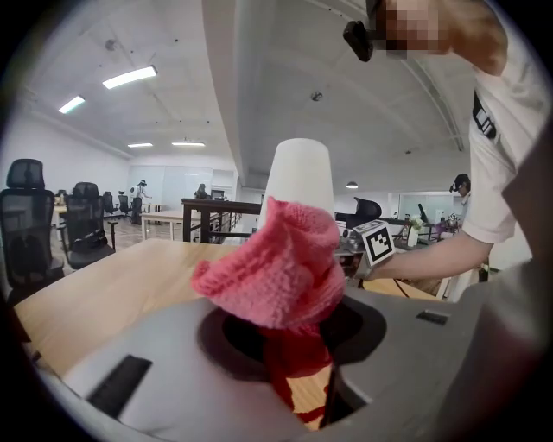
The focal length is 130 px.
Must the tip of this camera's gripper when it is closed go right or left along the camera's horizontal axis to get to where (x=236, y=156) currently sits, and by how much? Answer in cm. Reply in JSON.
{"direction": "left", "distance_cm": 115.3}

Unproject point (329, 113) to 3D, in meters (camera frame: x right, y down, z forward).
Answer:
(1.026, -2.458, 2.500)

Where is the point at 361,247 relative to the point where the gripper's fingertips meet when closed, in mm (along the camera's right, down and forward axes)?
(130, 1, 106)

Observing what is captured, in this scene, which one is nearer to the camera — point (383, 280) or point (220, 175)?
point (383, 280)

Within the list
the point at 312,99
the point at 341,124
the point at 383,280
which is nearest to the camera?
the point at 383,280

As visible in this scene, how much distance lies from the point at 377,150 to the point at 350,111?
191.9 centimetres

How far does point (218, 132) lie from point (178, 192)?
97.34 inches

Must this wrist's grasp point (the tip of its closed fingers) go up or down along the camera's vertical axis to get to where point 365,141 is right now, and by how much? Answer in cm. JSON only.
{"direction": "up", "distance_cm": 233.0}

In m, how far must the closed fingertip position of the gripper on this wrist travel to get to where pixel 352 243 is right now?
0.178

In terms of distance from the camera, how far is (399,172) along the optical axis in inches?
142.38

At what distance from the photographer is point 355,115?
2357 mm

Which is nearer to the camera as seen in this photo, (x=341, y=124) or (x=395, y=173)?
(x=341, y=124)

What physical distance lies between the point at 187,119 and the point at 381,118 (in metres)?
5.216

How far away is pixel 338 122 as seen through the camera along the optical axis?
2732 millimetres

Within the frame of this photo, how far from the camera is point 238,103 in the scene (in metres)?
1.231

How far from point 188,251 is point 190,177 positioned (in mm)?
4719

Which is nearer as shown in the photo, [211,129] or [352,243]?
[352,243]

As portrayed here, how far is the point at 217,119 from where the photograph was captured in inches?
117.58

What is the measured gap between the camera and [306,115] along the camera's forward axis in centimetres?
269.1

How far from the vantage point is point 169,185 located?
3582 millimetres

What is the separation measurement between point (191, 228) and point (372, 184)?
19.501 ft

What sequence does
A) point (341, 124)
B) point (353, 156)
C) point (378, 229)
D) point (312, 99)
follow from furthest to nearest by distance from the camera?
point (353, 156)
point (341, 124)
point (312, 99)
point (378, 229)

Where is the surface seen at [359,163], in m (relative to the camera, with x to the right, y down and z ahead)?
(2.915, -2.167, 4.599)

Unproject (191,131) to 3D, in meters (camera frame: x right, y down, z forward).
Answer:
(-3.174, -2.900, 3.337)

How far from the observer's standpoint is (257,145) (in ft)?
13.966

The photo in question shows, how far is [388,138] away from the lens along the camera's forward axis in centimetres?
276.1

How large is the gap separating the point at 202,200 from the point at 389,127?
415.5 cm
